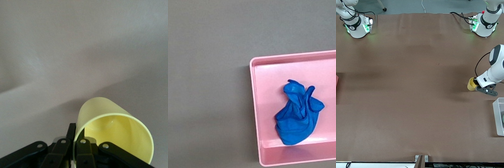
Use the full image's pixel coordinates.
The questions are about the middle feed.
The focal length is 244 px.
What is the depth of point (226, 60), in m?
0.61
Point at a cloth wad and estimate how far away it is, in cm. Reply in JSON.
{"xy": [297, 114], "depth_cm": 58.6}
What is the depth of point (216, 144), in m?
0.64
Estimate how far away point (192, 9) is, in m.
0.59
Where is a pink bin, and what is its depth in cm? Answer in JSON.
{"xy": [324, 158], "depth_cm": 55.5}
